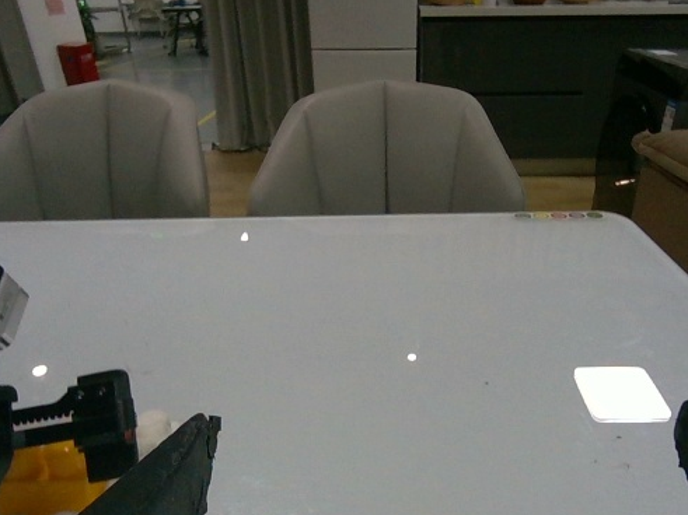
### Along the approach vector, what's the offset from the TCP to the block at (46, 479) (millimeters)?
168 mm

### Based on the wrist camera, what up or down move of the end effector aligns it with the block at (46, 479) (millimeters)?
Down by 207 mm

### Please report the left/right offset of the block at (46, 479) from the gripper. Answer in millimeters.
Left by 217 mm

